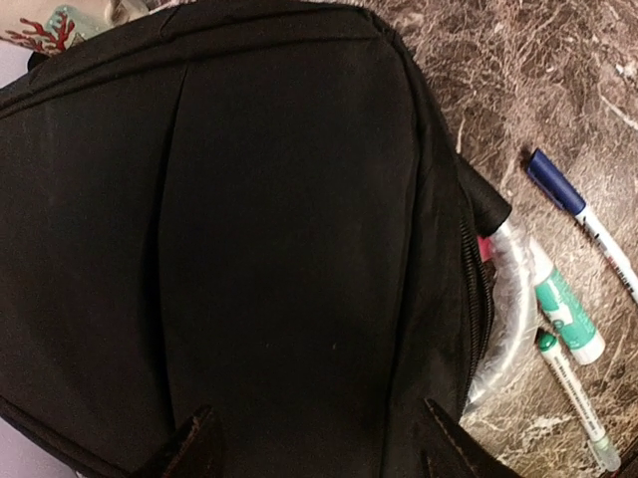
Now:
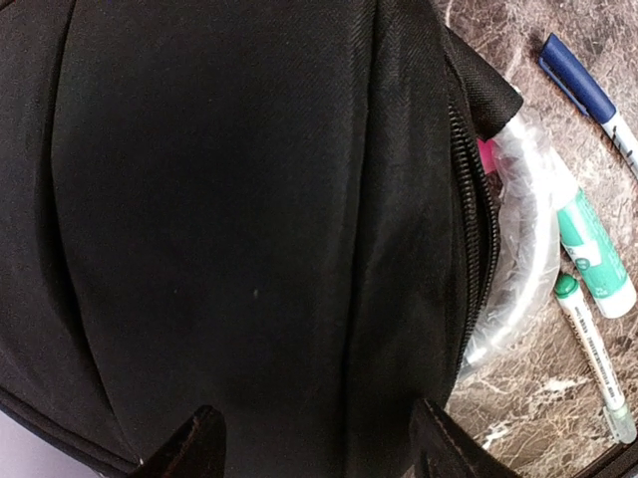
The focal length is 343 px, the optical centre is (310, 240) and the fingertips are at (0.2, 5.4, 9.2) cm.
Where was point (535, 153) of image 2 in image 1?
[519, 247]
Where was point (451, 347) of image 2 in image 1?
[459, 387]
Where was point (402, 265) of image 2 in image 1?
[427, 329]
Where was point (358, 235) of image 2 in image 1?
[401, 308]
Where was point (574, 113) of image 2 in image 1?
[553, 208]
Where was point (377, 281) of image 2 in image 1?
[411, 339]
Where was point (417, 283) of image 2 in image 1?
[436, 341]
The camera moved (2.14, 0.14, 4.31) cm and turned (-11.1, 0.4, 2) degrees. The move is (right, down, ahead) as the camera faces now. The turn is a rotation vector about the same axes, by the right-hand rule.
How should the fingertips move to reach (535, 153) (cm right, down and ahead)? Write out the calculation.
In image 1: (519, 247)
Lens distortion: too large to triangulate
Depth ≈ 9.0 cm
Right of the camera ≈ 7.1 cm
Down from the camera ≈ -2.7 cm
Offset = (right, down, depth) - fingertips = (7.1, -2.7, 9.0) - (0.2, 5.4, 9.2) = (6.9, -8.1, -0.2) cm
Is that point where the fingertips would close? no
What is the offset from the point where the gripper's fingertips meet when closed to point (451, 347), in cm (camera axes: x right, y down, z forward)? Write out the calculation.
In image 1: (459, 387)
Lens distortion: too large to triangulate
Depth ≈ 9.5 cm
Right of the camera ≈ 4.3 cm
Down from the camera ≈ 3.3 cm
Offset = (right, down, depth) - fingertips = (4.3, 3.3, 9.5) - (0.2, 5.4, 9.2) = (4.1, -2.1, 0.3) cm
Is that point where the fingertips would close? maybe
